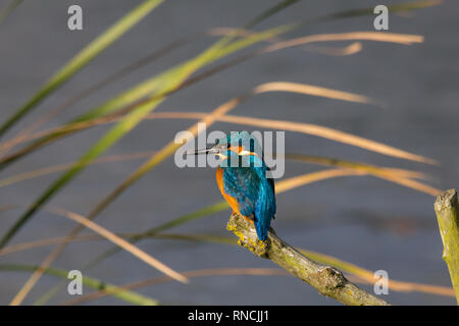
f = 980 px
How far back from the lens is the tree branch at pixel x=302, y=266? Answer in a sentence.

Measured from the camera, the tree branch at pixel x=302, y=266 is 44.1 inches away.

